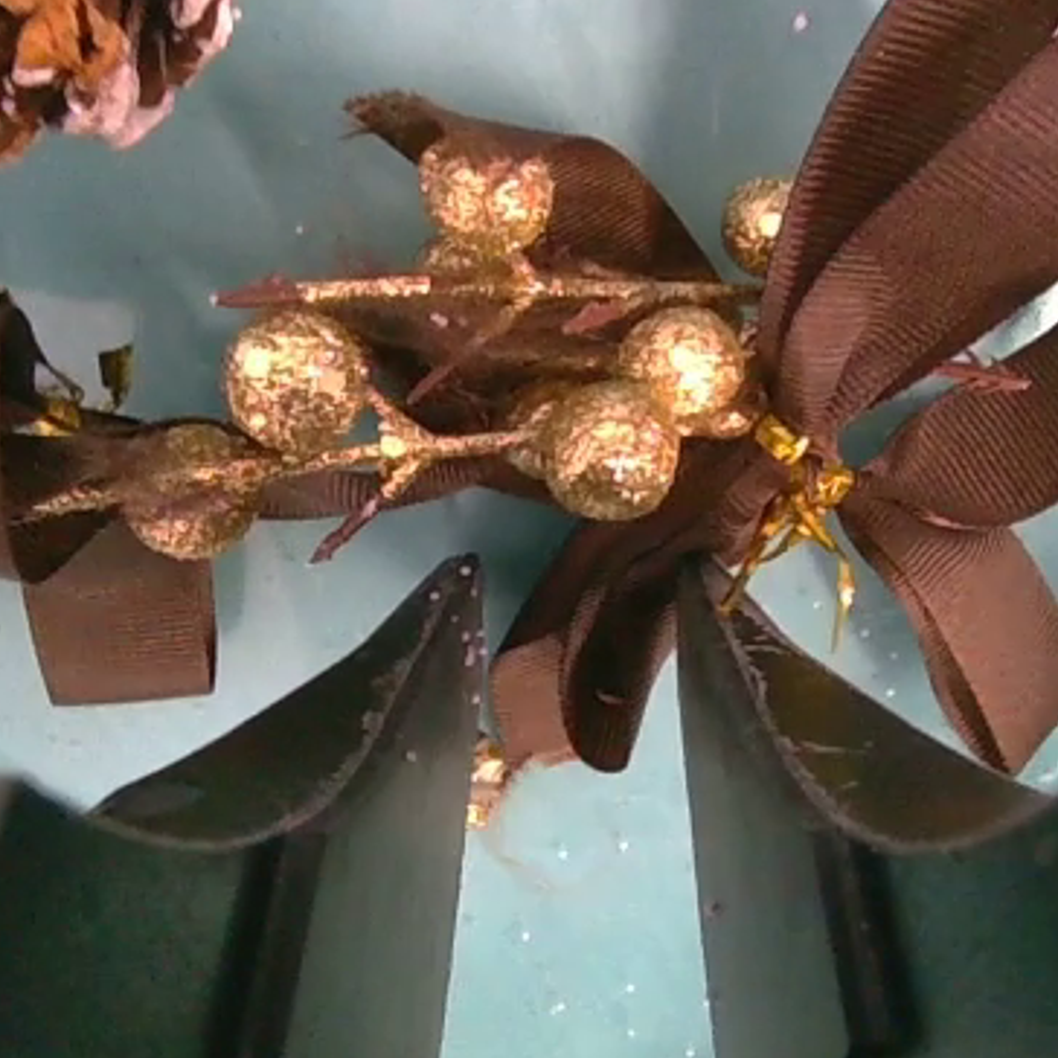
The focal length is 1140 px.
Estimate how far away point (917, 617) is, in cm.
14.7
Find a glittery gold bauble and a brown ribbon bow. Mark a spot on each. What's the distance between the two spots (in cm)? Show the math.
Glittery gold bauble: pixel (611, 437), depth ≈ 10.7 cm
Brown ribbon bow: pixel (998, 152), depth ≈ 9.7 cm
Offset in the image plane ≈ 4.1 cm
Depth offset = 10.7 − 9.7 = 1.0 cm
Total distance = √(offset in the image plane² + depth offset²) = √(4.1² + 1.0²) = 4.2 cm
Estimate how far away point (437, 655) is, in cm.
10.9
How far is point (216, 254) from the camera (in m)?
0.131
